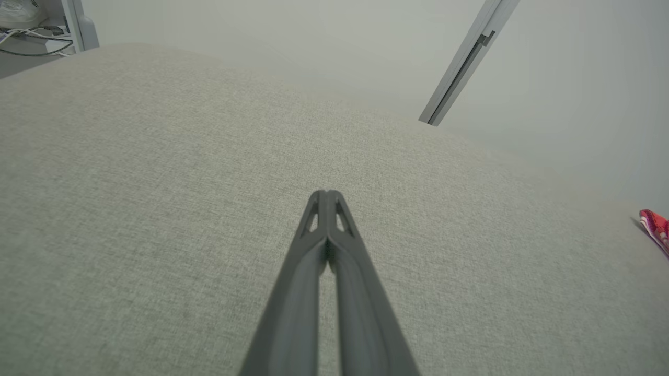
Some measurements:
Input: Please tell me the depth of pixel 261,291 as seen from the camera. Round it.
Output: Roughly 0.16 m from the viewpoint.
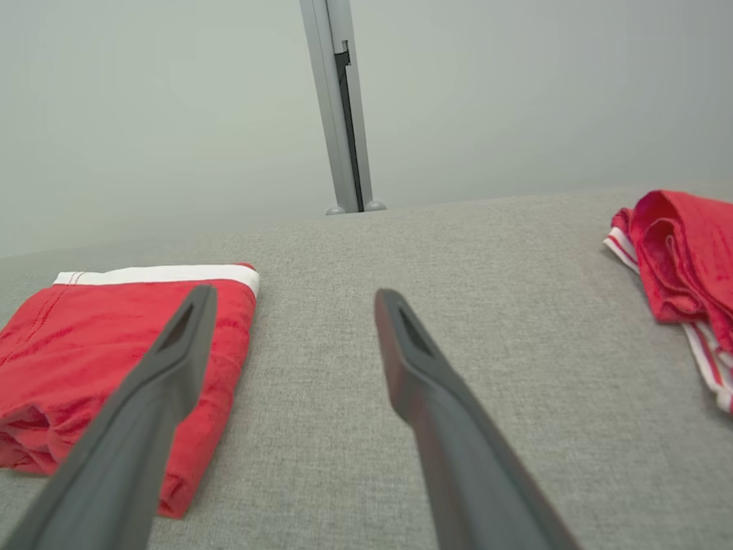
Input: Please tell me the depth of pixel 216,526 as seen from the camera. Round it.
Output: Roughly 0.17 m from the viewpoint.
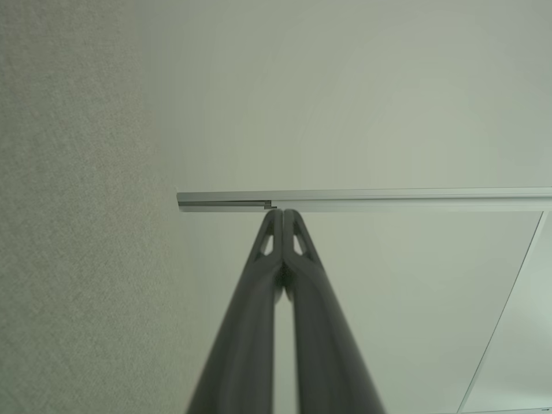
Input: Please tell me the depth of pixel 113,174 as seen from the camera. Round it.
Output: Roughly 0.27 m from the viewpoint.
